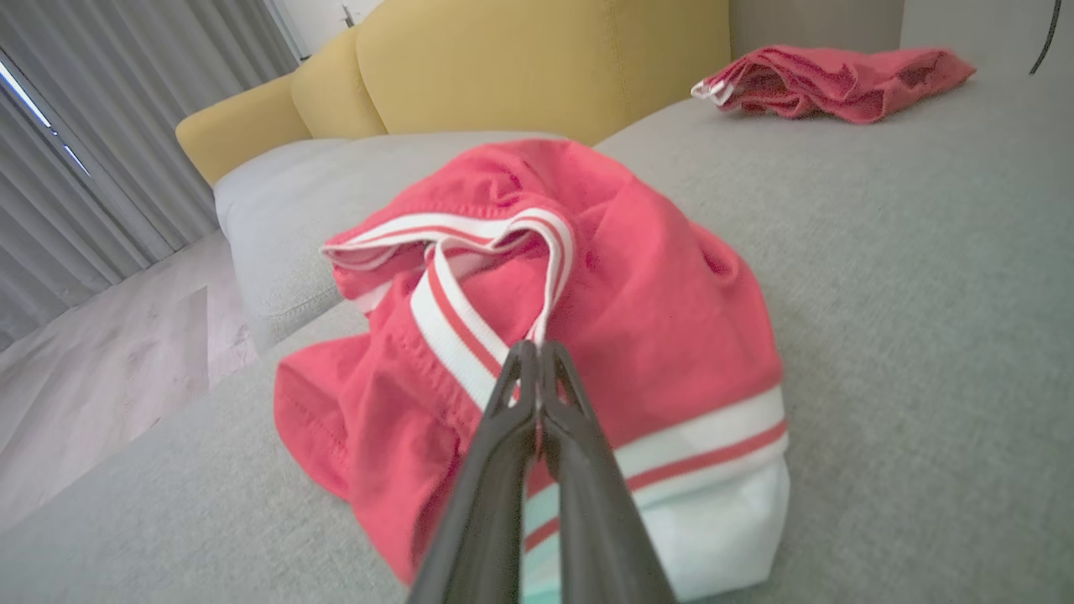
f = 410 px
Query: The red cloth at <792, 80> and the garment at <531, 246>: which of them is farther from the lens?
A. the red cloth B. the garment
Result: A. the red cloth
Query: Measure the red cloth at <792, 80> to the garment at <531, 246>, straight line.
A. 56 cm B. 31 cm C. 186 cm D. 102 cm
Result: B. 31 cm
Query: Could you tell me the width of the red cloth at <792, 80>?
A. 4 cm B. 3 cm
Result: A. 4 cm
